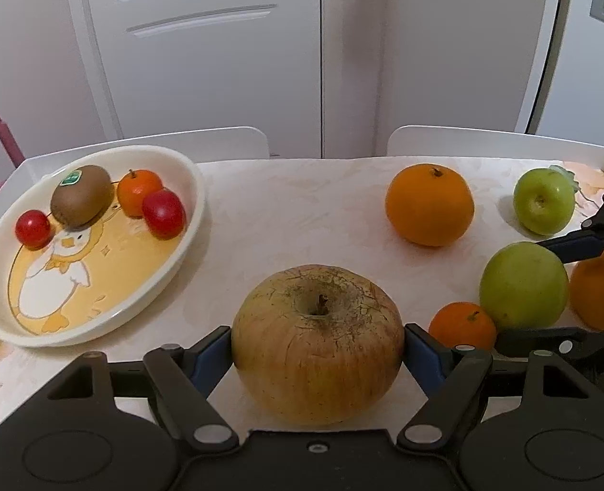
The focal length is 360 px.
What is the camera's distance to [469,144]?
29.0 centimetres

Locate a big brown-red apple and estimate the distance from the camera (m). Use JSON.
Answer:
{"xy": [317, 342], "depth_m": 0.116}

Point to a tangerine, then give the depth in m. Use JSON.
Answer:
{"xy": [138, 192], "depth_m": 0.242}

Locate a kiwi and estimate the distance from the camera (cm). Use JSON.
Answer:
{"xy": [81, 195], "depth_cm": 23.4}

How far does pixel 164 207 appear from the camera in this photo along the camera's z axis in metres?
0.230

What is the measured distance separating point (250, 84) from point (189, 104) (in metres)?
0.221

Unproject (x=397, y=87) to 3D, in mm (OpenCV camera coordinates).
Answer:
(248, -419, 855)

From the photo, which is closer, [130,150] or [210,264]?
[210,264]

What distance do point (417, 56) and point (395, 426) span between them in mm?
745

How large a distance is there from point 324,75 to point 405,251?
3.202ft

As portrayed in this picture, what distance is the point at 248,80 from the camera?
3.443 ft

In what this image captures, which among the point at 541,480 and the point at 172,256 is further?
the point at 172,256

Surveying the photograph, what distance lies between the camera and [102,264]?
224 millimetres

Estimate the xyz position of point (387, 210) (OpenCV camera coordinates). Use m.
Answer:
(0.057, -0.023, 0.232)

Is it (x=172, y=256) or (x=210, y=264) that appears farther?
(x=210, y=264)

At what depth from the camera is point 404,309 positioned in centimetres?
20.0

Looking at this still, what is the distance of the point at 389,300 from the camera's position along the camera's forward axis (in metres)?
0.138

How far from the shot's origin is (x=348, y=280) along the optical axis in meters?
0.143

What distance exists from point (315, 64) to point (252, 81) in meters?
0.209

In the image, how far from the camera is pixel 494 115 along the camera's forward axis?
0.397m
